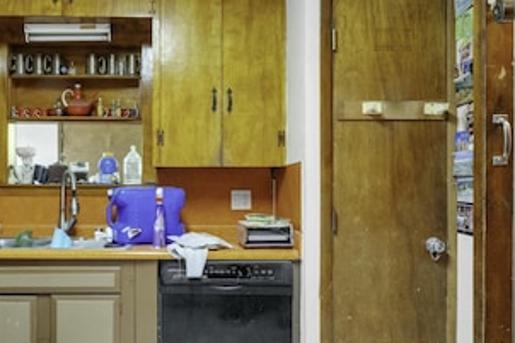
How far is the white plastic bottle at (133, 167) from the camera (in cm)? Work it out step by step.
Edge pixels: (132, 144), (132, 184)
Physical size ≈ 24.6 cm
Apparent size = 184 − 144 = 40 px
Focal length ≈ 510 px
Depth = focal length × physical size / apparent size = 510 × 24.6 / 40 = 313.6 cm
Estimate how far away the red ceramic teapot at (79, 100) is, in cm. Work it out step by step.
Edge pixels: (61, 100), (94, 100)
Physical size ≈ 20.5 cm
Apparent size = 94 − 61 = 33 px
Depth = focal length × physical size / apparent size = 510 × 20.5 / 33 = 316.8 cm
